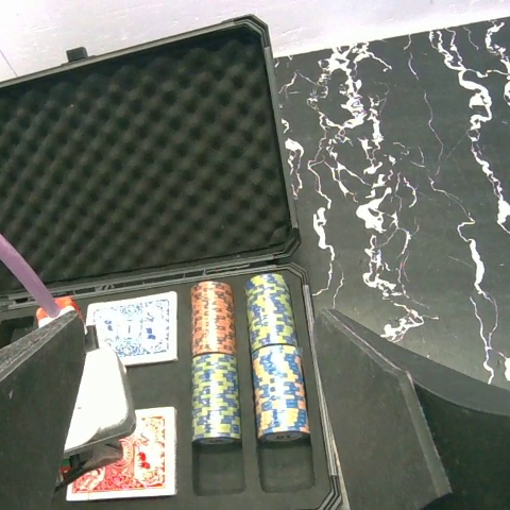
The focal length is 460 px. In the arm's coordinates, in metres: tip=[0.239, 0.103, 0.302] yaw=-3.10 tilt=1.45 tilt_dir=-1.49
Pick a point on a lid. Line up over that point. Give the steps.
Lid: at (113, 154)
Spot straight below the gripper: (289, 453)
Error right in the picture ≈ -0.130 m
Error up in the picture ≈ 0.262 m
Picture right, in the arm's axes = (cos(yaw), sin(yaw)) = (cos(-3.10), sin(-3.10)) = (-0.999, -0.042)
Picture up, in the arm's axes = (-sin(yaw), cos(yaw)) = (0.042, -0.999)
Move = error right × picture right + error up × picture up = -0.130 × (-0.999, -0.042) + 0.262 × (0.042, -0.999) = (0.141, -0.256) m
New position = tip + move = (0.239, 0.103) + (0.141, -0.256) = (0.380, -0.153) m
Distance to move = √(0.141² + (-0.256)²) = 0.292 m
Lined up already (within 0.02 m)? 0.292 ≥ 0.02, so no
